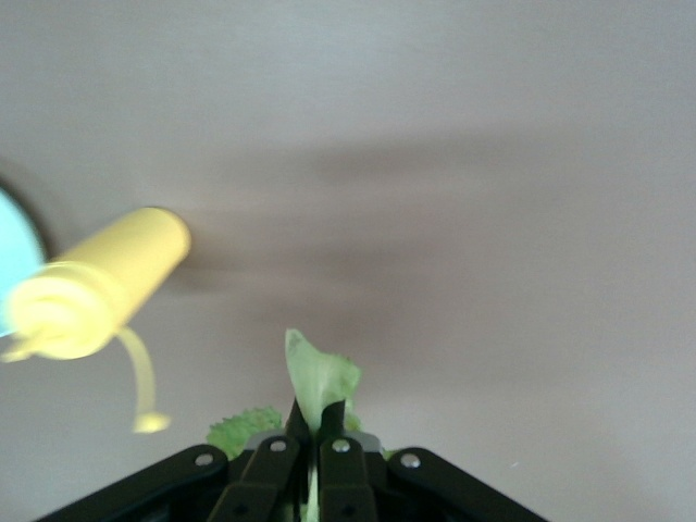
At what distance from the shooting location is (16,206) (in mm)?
411

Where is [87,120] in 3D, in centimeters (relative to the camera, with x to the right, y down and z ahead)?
(-23.8, -12.9, 37.8)

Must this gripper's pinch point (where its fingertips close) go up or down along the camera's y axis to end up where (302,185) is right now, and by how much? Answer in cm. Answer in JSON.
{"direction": "up", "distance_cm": 13.3}

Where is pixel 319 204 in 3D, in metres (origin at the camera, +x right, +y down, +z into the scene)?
(-0.031, -0.056, 0.408)

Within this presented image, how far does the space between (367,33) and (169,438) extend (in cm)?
51.7

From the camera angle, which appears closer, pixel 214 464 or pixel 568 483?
pixel 214 464

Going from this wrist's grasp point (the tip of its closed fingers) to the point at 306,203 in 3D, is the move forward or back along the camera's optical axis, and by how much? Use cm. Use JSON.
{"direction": "forward", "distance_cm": 24.4}

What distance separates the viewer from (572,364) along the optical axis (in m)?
0.484

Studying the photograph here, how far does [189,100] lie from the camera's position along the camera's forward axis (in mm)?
371

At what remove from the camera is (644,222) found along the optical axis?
1.358 ft

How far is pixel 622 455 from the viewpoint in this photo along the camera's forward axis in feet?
1.772

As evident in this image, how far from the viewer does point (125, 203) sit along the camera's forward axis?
40.9cm

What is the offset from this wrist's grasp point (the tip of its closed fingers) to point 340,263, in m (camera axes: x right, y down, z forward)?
(0.001, -0.059, 0.269)

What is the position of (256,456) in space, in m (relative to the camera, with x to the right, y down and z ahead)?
(-0.026, 0.052, 0.113)

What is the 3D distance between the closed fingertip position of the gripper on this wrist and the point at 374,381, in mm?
341

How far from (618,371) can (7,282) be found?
681mm

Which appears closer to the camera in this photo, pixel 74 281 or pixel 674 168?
pixel 74 281

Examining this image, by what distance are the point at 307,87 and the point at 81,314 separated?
250 millimetres

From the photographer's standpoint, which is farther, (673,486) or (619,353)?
(673,486)

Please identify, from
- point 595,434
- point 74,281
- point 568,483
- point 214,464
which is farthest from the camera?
point 568,483

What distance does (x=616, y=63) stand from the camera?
0.357 meters

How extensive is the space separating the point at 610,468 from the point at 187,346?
0.562 meters

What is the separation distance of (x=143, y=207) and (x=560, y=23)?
40.9 cm

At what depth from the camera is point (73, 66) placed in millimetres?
360

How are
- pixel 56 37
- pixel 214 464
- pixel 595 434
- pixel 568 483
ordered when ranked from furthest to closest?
1. pixel 568 483
2. pixel 595 434
3. pixel 56 37
4. pixel 214 464

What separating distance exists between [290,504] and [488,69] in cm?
36.5

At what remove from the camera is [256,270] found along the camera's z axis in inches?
17.18
